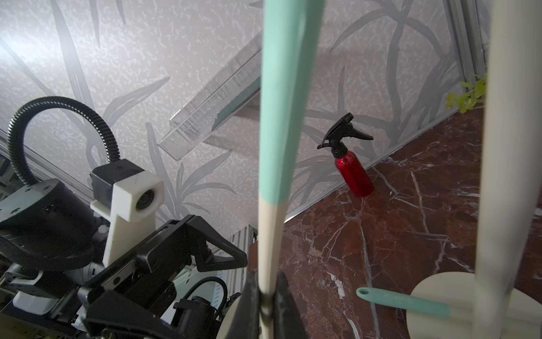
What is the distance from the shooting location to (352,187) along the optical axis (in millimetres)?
450

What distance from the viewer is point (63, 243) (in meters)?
0.184

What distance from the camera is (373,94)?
492 millimetres

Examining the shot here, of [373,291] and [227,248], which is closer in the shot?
[227,248]

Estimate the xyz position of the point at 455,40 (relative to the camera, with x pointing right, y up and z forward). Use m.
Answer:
(0.429, 0.272, 0.427)

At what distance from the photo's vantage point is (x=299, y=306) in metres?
0.384

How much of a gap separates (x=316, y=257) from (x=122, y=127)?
0.587m

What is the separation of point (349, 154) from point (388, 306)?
10.20 inches

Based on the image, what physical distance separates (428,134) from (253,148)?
0.432 meters

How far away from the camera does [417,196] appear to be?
372 millimetres

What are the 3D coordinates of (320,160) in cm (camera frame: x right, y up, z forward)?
(17.0, 2.9, 57.9)

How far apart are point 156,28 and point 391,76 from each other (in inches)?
22.07

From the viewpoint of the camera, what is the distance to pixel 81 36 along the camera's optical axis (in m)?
0.414

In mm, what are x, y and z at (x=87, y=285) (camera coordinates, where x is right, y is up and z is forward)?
(-136, -82, 146)

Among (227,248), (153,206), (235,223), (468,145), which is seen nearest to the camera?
(153,206)

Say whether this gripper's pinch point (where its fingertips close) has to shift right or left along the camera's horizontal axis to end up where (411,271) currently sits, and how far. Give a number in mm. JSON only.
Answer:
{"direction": "right", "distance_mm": 233}

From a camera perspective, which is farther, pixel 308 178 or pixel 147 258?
pixel 308 178

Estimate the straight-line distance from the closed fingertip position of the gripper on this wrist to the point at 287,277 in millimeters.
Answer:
399

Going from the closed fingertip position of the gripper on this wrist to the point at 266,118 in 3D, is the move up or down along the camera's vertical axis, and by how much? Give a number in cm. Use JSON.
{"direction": "up", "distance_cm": 6.3}

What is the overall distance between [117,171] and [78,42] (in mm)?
479

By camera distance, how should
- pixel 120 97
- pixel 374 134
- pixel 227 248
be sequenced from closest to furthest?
pixel 227 248, pixel 120 97, pixel 374 134

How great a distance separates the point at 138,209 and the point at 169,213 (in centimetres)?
56.6

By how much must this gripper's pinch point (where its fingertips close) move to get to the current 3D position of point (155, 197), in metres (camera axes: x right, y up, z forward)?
(-0.097, 0.029, 0.073)

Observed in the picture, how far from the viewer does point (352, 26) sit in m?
0.424

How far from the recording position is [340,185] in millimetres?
552

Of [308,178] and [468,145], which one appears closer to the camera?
[468,145]

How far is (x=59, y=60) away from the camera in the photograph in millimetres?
434
